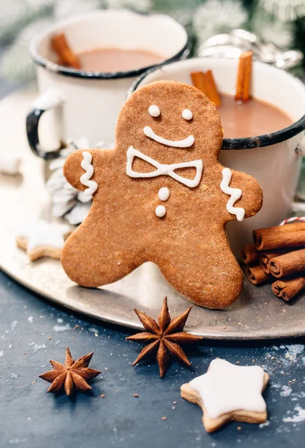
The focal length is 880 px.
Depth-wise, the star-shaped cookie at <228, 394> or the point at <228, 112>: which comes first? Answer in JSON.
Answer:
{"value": "star-shaped cookie at <228, 394>"}
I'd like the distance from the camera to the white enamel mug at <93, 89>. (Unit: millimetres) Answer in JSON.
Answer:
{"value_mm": 463}
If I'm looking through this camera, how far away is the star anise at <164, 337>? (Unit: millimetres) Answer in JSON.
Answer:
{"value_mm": 381}
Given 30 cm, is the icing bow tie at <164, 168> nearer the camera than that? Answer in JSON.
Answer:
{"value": false}
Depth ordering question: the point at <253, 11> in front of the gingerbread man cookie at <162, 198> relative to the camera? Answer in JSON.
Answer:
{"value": false}
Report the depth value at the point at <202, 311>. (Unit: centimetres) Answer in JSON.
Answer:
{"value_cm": 39.8}
